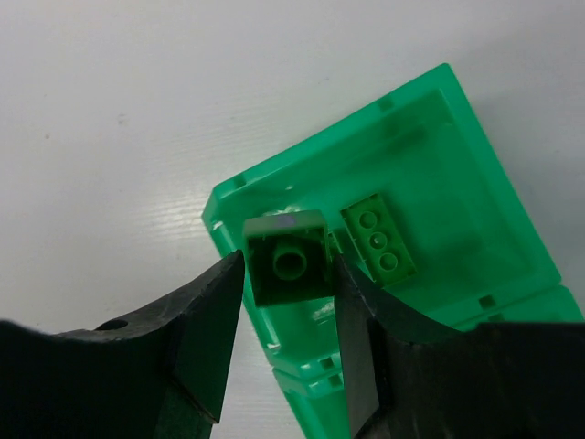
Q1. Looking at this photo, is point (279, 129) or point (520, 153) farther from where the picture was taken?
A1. point (279, 129)

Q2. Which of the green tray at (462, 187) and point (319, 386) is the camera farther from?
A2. the green tray at (462, 187)

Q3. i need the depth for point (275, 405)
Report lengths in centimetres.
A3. approximately 28.1 centimeters

